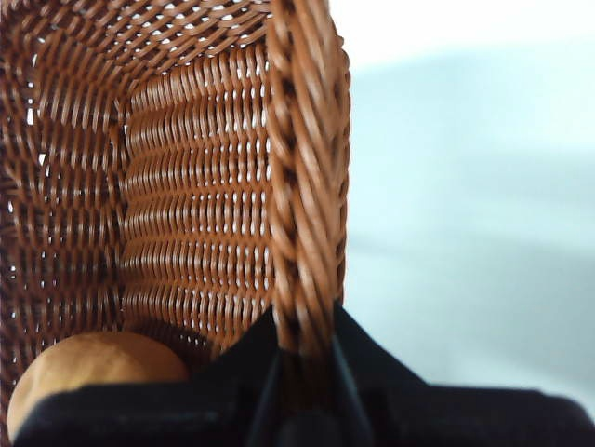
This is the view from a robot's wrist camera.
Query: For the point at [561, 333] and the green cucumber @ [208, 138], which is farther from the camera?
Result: I can't see the green cucumber here.
Query: Depth reading at the point at [295, 342]?
Result: 9.9 cm
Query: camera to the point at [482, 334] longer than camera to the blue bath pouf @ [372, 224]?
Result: No blue bath pouf in view, so I can't say.
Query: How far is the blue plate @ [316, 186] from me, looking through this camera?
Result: I can't answer that: there isn't a blue plate in the photo.
Query: What's the depth to the potato @ [84, 372]?
Result: 17.3 cm
Query: Can you tell how much farther the camera is from the point at [548, 203] than from the point at [245, 360]?
Result: 16.1 cm
Query: Can you see the basket?
Result: yep
